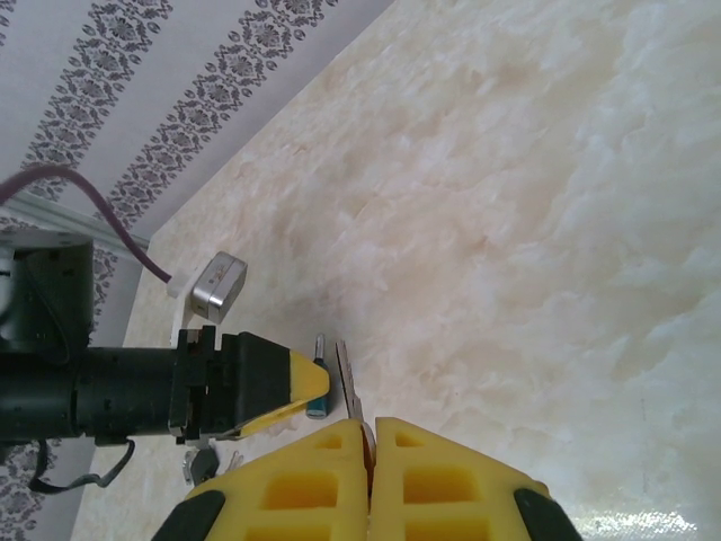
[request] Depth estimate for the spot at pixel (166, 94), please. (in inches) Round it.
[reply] 25 in
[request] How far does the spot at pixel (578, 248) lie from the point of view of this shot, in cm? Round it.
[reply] 24 cm
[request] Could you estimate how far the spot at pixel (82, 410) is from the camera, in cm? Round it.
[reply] 25 cm
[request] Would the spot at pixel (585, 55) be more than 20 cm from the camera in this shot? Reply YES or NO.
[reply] YES
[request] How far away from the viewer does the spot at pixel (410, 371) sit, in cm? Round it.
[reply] 29 cm
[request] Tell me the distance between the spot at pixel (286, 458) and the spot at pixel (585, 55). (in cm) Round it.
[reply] 30 cm
